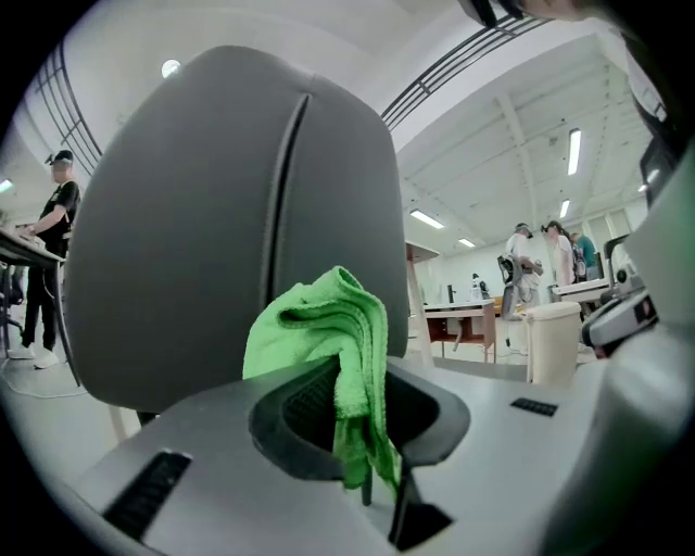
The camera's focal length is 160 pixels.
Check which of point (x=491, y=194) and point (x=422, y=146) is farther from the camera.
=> Point (x=491, y=194).
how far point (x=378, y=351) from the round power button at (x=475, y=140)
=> Round power button not found.
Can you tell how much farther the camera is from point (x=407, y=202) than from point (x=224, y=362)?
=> 3176 millimetres.
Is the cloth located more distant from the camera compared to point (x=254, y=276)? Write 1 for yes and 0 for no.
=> 0
